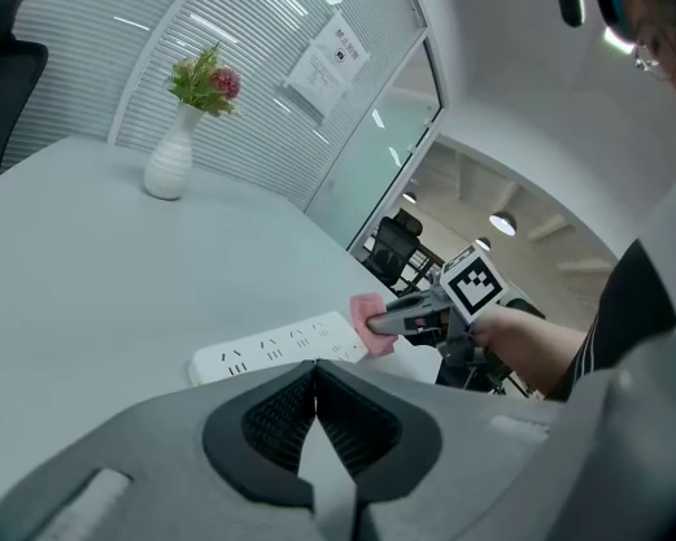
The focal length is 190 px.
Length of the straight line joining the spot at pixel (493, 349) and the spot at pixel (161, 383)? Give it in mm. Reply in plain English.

The spot at pixel (161, 383) lies at a distance from the spot at pixel (493, 349) of about 379 mm.

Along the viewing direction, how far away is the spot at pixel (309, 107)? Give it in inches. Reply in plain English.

The spot at pixel (309, 107) appears at a camera distance of 32.8 in.

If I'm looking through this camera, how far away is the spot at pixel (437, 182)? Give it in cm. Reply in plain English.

The depth of the spot at pixel (437, 182) is 423.4 cm.

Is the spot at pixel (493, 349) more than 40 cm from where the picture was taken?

no

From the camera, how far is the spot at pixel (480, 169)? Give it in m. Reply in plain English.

The distance between the lens and the spot at pixel (480, 169) is 3.513 m.

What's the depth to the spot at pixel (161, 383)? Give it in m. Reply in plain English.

The depth of the spot at pixel (161, 383) is 0.108 m.

